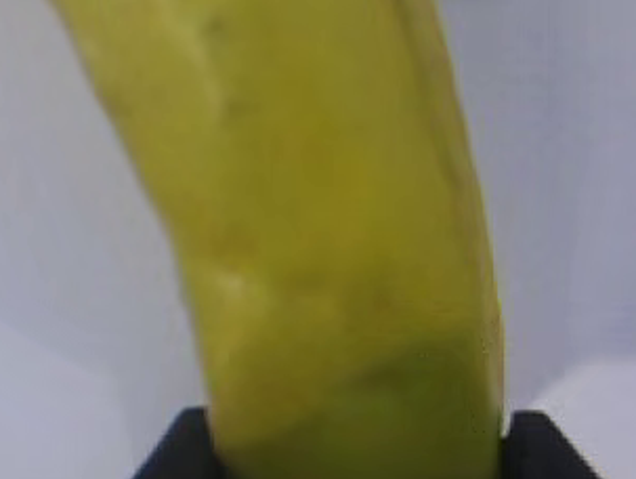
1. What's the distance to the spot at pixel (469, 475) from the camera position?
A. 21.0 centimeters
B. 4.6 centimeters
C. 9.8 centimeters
C
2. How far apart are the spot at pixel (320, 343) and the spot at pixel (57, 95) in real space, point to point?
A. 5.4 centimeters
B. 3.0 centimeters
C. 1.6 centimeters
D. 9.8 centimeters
A
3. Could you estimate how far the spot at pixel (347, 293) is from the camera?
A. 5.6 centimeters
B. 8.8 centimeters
B
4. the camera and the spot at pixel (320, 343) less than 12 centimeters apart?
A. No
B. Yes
B
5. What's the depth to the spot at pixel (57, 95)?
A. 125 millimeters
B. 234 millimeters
A
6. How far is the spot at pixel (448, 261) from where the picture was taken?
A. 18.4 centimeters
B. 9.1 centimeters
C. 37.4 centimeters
B
